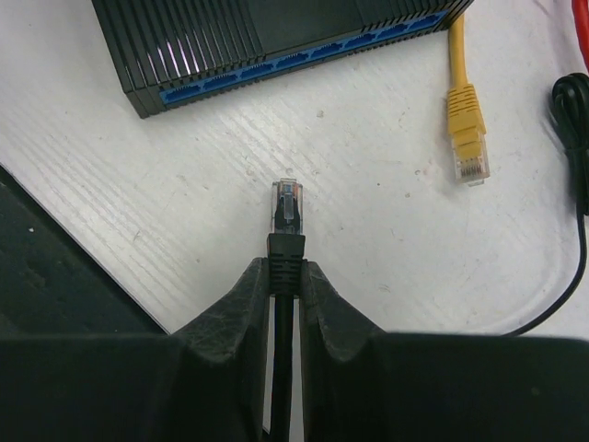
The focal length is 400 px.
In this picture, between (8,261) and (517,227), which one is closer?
(8,261)

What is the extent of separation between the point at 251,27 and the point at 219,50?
0.57 inches

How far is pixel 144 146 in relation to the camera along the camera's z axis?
0.159m

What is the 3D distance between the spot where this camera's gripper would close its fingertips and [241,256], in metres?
0.023

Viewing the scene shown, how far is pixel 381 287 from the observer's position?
0.562ft

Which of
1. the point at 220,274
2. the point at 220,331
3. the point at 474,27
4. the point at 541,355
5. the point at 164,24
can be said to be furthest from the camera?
the point at 474,27

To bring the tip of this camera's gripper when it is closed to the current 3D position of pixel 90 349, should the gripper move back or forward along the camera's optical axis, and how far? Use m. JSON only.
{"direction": "back", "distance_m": 0.117}

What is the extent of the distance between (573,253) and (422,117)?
9.6cm

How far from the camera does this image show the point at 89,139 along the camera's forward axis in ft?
0.511

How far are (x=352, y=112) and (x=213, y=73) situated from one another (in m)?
0.062

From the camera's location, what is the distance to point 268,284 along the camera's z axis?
0.124m

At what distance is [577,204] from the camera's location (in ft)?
0.591

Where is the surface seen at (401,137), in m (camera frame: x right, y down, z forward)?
(0.047, -0.036, 0.175)

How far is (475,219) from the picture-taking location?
179 millimetres

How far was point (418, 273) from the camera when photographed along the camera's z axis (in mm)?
174

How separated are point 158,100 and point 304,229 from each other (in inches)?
2.96

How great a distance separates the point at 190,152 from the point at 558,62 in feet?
0.576

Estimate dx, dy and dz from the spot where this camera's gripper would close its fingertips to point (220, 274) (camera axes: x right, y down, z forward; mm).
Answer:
(-26, 4, 12)

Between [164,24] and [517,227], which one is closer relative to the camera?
[164,24]

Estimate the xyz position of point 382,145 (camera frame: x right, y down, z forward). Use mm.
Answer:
(38, -33, 173)

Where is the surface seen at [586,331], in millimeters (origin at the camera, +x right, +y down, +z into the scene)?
(137, 51, 186)

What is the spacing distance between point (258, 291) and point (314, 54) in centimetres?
10.1

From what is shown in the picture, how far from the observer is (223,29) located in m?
0.139

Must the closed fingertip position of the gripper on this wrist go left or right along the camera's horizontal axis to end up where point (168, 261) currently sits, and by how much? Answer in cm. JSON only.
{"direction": "left", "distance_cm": 4.6}

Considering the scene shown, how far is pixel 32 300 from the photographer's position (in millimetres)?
149

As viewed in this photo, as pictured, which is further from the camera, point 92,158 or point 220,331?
point 92,158

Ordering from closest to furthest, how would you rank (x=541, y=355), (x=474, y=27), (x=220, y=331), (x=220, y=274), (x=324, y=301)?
(x=541, y=355), (x=220, y=331), (x=324, y=301), (x=220, y=274), (x=474, y=27)
